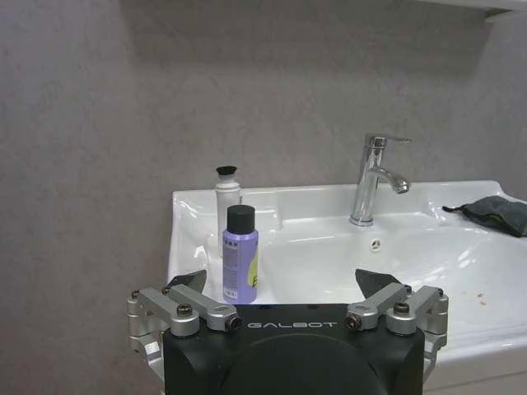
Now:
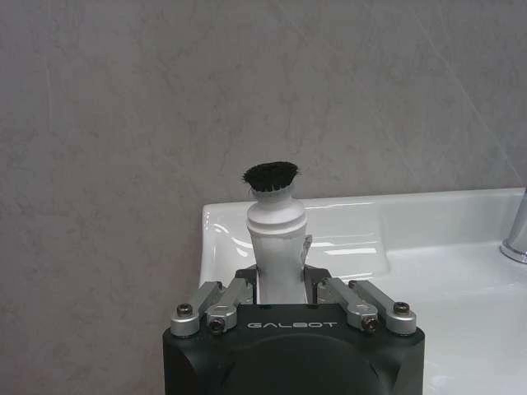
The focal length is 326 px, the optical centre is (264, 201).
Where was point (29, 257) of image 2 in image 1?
[60, 224]
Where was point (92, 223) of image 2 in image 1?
[103, 202]
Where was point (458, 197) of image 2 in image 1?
[325, 188]
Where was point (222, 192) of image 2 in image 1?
[184, 184]
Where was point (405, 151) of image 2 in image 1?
[294, 161]
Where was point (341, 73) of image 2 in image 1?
[253, 116]
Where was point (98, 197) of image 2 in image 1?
[107, 186]
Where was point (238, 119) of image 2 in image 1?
[194, 141]
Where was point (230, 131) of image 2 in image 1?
[189, 148]
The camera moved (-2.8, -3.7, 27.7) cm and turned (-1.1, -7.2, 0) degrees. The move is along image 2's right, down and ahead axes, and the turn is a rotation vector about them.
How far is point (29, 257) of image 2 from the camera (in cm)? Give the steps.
In image 1: (60, 224)
Lens distortion: small
With the camera's turn undone = (60, 224) rotated by (1.1, 7.2, 0) degrees = (113, 216)
Disparity in x = 113 − 29 = 84 px
Pixels from centre = 113 − 264 = -151 px
Depth = (focal length × move right − pixels from centre × move ahead) ÷ disparity = (326 × (-2.8) − (-151) × 27.7) ÷ 84 = (-912.8 − (-4182.7)) ÷ 84 = 3269.9 ÷ 84 = 38.9 cm
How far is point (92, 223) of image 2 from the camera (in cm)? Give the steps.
In image 1: (103, 202)
Lens distortion: small
With the camera's turn undone = (103, 202) rotated by (1.1, 7.2, 0) degrees = (151, 196)
Disparity in x = 151 − 92 = 59 px
Pixels from centre = 151 − 264 = -113 px
Depth = (focal length × move right − pixels from centre × move ahead) ÷ disparity = (326 × (-2.8) − (-113) × 27.7) ÷ 59 = (-912.8 − (-3130.1)) ÷ 59 = 2217.3 ÷ 59 = 37.6 cm
